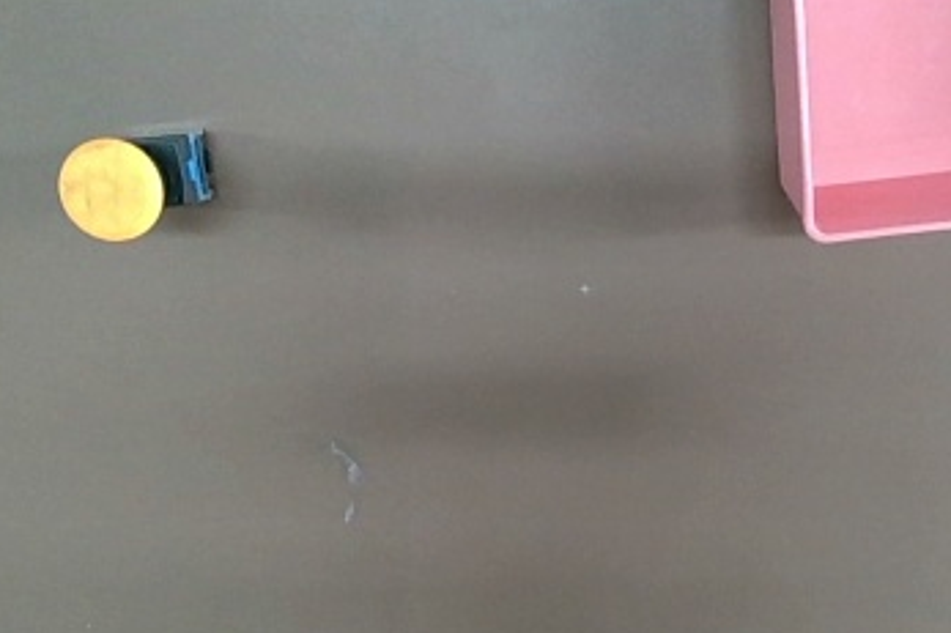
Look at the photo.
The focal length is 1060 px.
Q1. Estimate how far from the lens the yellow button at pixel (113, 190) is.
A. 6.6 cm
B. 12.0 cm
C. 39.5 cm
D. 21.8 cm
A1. C

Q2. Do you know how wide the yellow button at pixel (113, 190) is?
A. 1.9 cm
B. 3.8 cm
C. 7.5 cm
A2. B

